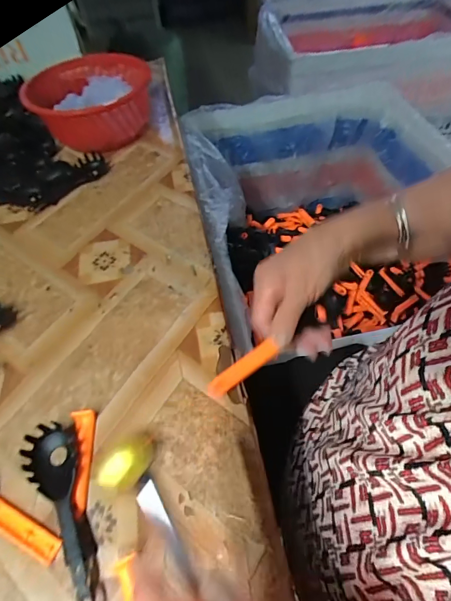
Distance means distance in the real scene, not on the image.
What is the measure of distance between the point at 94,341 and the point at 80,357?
0.063ft

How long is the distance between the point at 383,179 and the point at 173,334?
118.6 cm

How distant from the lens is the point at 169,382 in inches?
12.57

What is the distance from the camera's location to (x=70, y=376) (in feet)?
1.073

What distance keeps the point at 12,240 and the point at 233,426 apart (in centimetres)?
35.4

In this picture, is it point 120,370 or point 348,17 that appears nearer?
point 120,370

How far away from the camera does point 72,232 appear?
44.2 cm

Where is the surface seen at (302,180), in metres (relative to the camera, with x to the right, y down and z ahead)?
(0.262, -0.407, 1.224)

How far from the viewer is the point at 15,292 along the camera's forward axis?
0.393m

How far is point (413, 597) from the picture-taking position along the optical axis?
19.9 centimetres

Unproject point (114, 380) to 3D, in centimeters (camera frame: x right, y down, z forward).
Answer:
(-9.8, 7.1, 32.2)

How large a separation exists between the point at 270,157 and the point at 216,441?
3.620 feet

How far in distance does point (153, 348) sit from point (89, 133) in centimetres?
35.2

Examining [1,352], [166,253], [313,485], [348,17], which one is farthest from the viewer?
[348,17]

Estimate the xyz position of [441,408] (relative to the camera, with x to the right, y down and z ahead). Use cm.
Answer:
(11.2, 5.6, 18.8)

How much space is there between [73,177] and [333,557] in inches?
20.16

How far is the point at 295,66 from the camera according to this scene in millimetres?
1409

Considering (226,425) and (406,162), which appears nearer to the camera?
(226,425)

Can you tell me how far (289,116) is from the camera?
3.778 ft

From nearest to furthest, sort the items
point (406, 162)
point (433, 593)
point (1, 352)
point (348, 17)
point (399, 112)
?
point (433, 593) → point (1, 352) → point (406, 162) → point (399, 112) → point (348, 17)

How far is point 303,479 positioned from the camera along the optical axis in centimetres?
34.5

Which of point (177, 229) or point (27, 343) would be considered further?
point (177, 229)

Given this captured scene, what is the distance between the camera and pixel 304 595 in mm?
309
